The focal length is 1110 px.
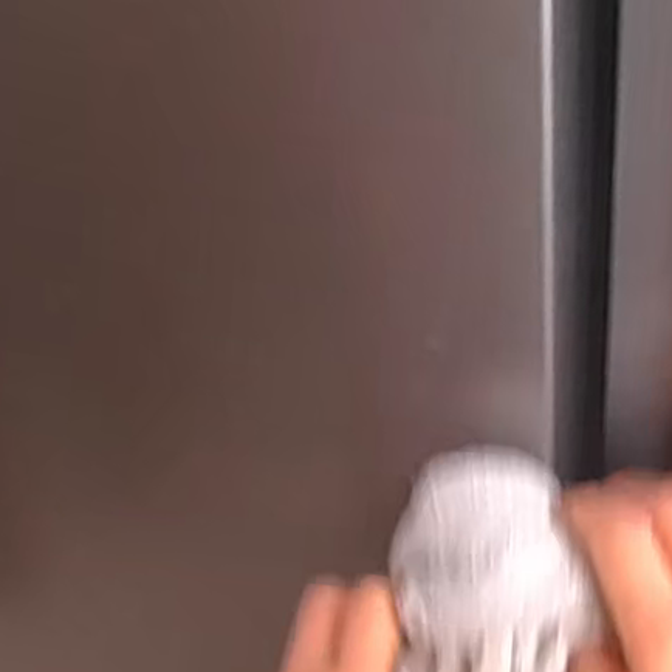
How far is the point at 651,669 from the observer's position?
332 mm

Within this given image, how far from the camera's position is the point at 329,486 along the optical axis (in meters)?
0.794

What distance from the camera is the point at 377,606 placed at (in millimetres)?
393

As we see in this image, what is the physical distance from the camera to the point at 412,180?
734mm

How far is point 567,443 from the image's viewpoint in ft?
1.424

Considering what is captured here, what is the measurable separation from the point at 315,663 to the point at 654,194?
204mm

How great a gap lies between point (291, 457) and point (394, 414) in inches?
3.06

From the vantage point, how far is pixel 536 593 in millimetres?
371

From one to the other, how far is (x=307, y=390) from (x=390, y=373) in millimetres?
59

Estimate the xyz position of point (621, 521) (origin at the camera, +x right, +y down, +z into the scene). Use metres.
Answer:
(0.097, 0.062, 0.364)

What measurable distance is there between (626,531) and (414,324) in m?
0.412

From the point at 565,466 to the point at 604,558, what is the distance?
0.080 meters

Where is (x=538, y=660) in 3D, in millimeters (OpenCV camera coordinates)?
(70, 112, 370)

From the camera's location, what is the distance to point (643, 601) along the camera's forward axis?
13.49 inches

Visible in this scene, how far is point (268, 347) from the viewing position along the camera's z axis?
754mm

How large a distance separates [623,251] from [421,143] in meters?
0.351

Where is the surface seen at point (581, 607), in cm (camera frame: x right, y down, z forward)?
(8.4, 9.3, 36.9)

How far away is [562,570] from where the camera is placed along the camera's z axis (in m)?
0.379
